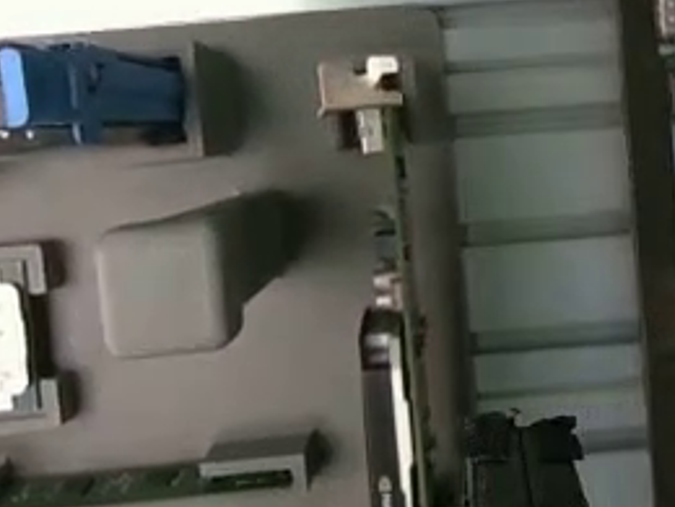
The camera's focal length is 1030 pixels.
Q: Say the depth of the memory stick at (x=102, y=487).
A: Approx. 37.5 centimeters
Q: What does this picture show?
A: It shows a grey panel holding electronic parts such as circuit boards and a blue component, beside a pale ridged surface with a black gripper part at the edge.
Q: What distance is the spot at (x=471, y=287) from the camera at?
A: Approx. 37.5 centimeters
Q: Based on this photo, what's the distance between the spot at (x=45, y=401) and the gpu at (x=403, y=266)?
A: Approx. 15.7 centimeters
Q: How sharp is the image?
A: It is rather soft and blurry, with fine details hard to make out.
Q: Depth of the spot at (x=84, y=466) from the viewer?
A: Approx. 39.4 centimeters
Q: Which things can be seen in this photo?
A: A grey panel with a raised block, a blue part, green circuit boards in holders, a partly visible white-topped item, pale ridged strips and a black gripper part.
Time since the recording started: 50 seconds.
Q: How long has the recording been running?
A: 50 seconds
